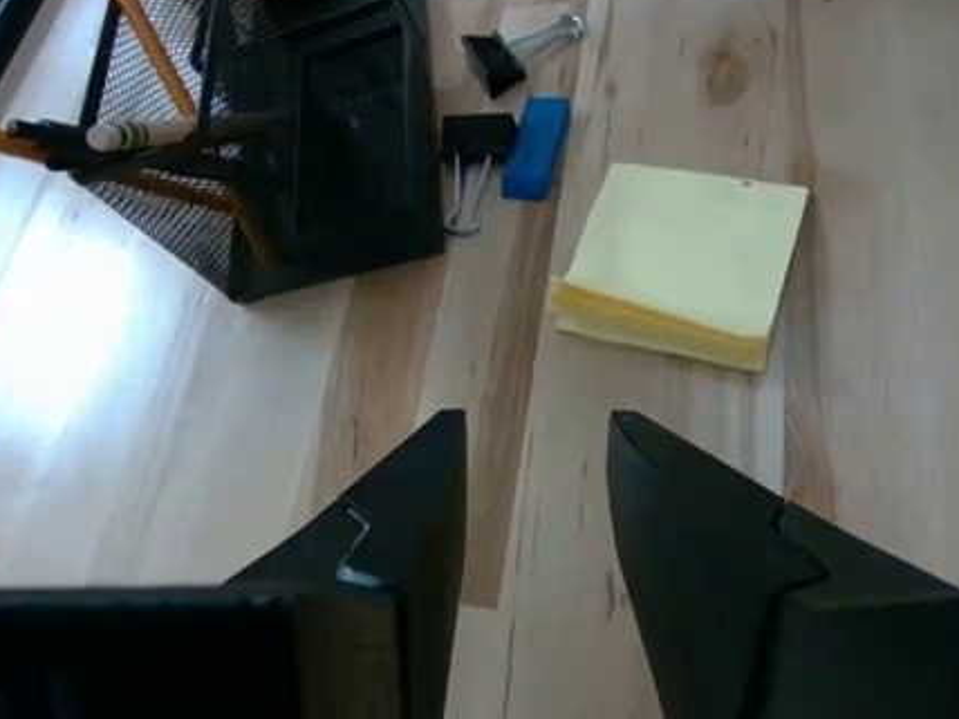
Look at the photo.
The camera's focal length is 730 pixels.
Prompt: Up-down offset from the TCP line to the blue block located at 534,144, per the wrist camera?
Options: down: 2.0 centimeters | up: 2.0 centimeters
Response: up: 2.0 centimeters

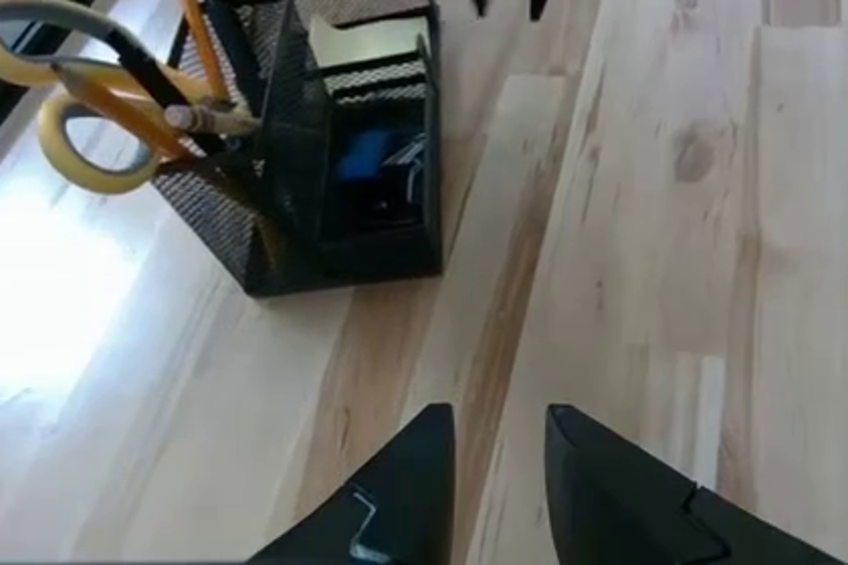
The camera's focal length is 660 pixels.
Prompt: Up-down offset from the TCP line to the orange pencil located at 196,15, per the wrist camera?
Options: up: 8.6 centimeters | down: 8.6 centimeters
Response: up: 8.6 centimeters

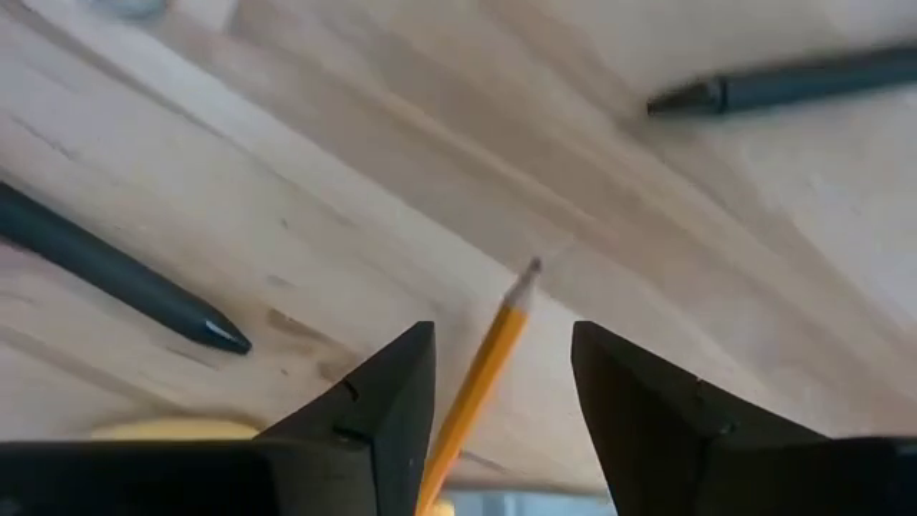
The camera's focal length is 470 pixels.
Prompt: Up-down offset from the TCP line to the orange pencil located at 487,357, per the wrist camera, in centimetres?
Response: Down: 1.2 centimeters

